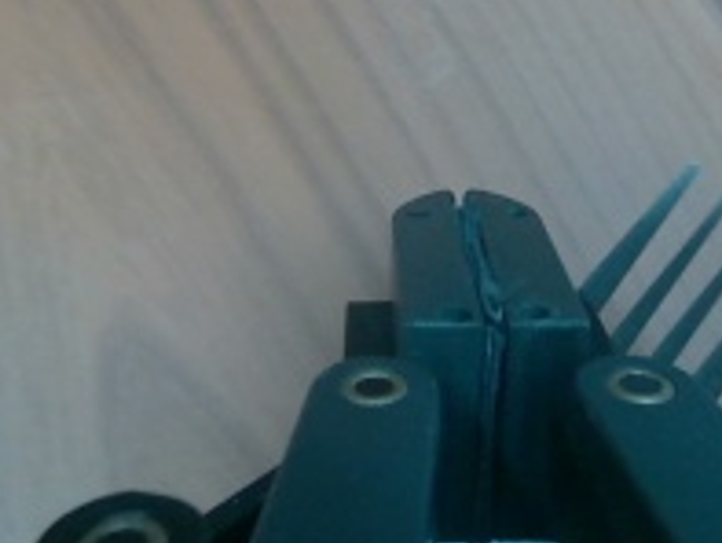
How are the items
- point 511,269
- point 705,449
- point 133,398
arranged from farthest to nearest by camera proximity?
point 133,398 > point 511,269 > point 705,449

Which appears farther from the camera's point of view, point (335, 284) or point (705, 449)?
point (335, 284)

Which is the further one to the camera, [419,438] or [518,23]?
[518,23]

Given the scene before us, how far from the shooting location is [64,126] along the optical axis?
12.4cm

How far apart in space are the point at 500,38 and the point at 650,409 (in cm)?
8.2

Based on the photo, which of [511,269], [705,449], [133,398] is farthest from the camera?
[133,398]

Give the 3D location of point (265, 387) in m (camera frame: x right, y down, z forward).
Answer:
(-0.013, 0.016, 0.114)

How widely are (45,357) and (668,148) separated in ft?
0.327

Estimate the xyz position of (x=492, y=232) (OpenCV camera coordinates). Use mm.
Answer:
(15, -4, 90)

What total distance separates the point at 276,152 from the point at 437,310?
0.183 ft

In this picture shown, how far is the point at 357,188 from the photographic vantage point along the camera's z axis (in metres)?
0.123

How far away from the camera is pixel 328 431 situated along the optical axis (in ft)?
0.215

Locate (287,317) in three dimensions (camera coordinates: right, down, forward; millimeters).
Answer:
(-10, 6, 117)

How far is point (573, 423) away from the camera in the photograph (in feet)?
0.227

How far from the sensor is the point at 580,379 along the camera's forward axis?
70 mm

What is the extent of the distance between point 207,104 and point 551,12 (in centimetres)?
6.0

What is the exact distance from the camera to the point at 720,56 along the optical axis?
0.428 ft

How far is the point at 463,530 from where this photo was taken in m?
0.081

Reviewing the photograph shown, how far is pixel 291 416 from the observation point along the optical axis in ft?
0.370

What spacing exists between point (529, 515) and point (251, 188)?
65 millimetres

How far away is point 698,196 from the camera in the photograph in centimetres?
12.3

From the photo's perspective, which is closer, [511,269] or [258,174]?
[511,269]

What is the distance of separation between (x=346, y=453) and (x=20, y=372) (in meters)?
0.069
